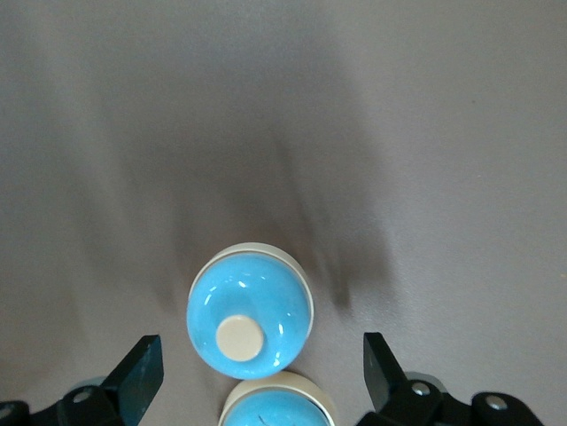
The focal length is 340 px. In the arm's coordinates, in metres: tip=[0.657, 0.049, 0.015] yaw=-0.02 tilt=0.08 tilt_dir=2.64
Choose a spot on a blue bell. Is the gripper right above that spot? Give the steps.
Blue bell: at (250, 311)
Going straight down, the gripper lands at: (262, 339)
Gap right in the picture ≈ -0.002 m
Gap up in the picture ≈ 0.020 m
Picture right, in the arm's axes = (cos(yaw), sin(yaw)) = (cos(-0.02), sin(-0.02)) = (1.000, -0.020)
Picture up, in the arm's axes = (-sin(yaw), cos(yaw)) = (0.020, 1.000)
Move = gap right × picture right + gap up × picture up = -0.002 × (1.000, -0.020) + 0.020 × (0.020, 1.000) = (-0.002, 0.020) m
Target = tip + move = (0.657, 0.049) + (-0.002, 0.020) = (0.655, 0.069) m
Length of the move = √((-0.002)² + 0.020²) = 0.02010 m
Lined up (within 0.02 m)? 0.02010 ≥ 0.02, so no
